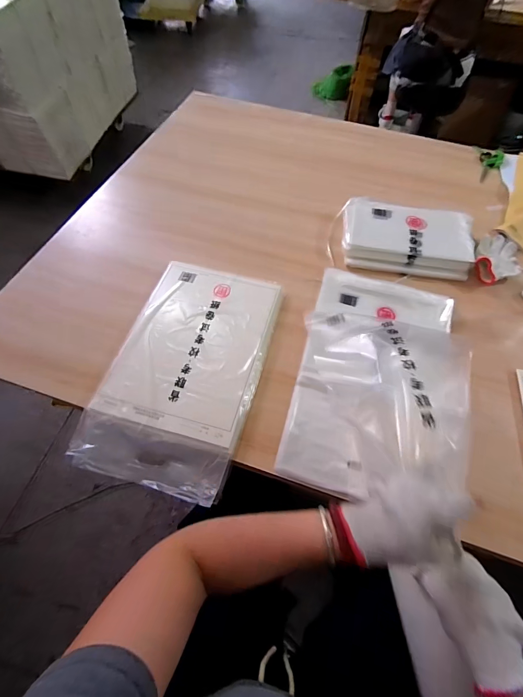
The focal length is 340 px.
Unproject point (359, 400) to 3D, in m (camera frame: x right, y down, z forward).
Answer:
(0.151, 0.080, 0.520)

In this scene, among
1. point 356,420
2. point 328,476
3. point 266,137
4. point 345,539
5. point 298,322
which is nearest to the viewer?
point 345,539

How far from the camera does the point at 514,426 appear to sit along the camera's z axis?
2.055ft

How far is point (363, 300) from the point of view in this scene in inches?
30.39

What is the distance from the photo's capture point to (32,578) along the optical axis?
3.803 feet

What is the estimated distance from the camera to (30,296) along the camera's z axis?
30.25 inches

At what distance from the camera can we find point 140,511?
127.7 centimetres

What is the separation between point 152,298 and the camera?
29.46 inches

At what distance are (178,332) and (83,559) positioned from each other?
101.5 centimetres

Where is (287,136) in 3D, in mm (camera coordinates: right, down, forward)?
(82, -661, 1059)

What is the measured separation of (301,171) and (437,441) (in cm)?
92.6

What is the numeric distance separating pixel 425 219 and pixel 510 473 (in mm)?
600

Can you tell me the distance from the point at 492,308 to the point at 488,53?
2218 millimetres

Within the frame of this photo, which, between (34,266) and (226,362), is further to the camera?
(34,266)

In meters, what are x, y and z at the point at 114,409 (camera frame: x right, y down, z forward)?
(-0.262, 0.109, 0.602)

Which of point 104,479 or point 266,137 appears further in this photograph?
point 104,479

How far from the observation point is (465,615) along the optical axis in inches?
14.38

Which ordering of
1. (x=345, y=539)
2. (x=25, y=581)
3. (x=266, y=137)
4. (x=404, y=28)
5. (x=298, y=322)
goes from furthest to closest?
1. (x=404, y=28)
2. (x=25, y=581)
3. (x=266, y=137)
4. (x=298, y=322)
5. (x=345, y=539)

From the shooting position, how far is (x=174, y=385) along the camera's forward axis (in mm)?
634

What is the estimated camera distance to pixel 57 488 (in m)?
1.40

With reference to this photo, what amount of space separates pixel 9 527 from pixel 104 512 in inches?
15.09

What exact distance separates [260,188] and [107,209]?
1.453 ft

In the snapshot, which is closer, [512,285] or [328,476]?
[328,476]
